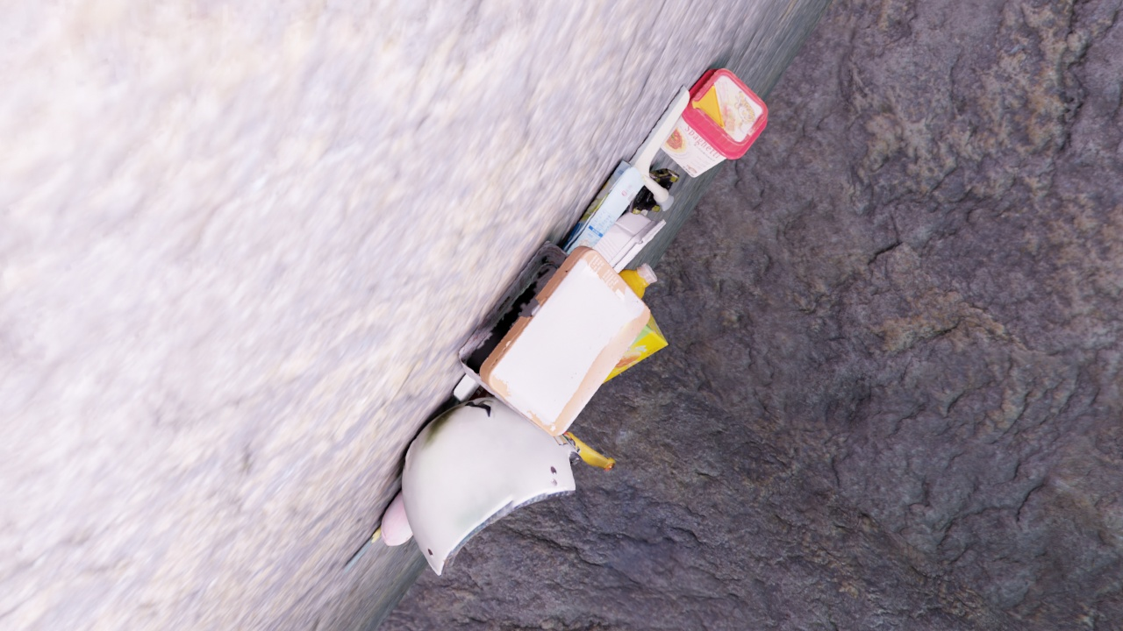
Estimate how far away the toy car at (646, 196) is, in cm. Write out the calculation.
Opposite edges: (667, 168), (641, 213)
Real size across the view ≈ 8.3 cm
Size in the image = √((667 - 641)² + (213 - 168)²) = 52 px
Focal length ≈ 810 px
Distance from the camera = focal length · real size / size in the image = 810 · 8.3 / 52 = 129.3 cm
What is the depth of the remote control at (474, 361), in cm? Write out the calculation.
Opposite edges: (489, 320), (461, 401)
Real size across the view ≈ 11.0 cm
Size in the image = √((489 - 461)² + (401 - 320)²) = 86 px
Distance from the camera = focal length · real size / size in the image = 810 · 11.0 / 86 = 103.6 cm
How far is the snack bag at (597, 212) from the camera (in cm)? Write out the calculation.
Opposite edges: (631, 164), (567, 252)
Real size across the view ≈ 13.9 cm
Size in the image = √((631 - 567)² + (252 - 164)²) = 109 px
Distance from the camera = focal length · real size / size in the image = 810 · 13.9 / 109 = 103.3 cm
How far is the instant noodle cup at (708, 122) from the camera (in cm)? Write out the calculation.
Opposite edges: (749, 87), (679, 166)
Real size across the view ≈ 15.3 cm
Size in the image = √((749 - 679)² + (166 - 87)²) = 106 px
Distance from the camera = focal length · real size / size in the image = 810 · 15.3 / 106 = 116.9 cm
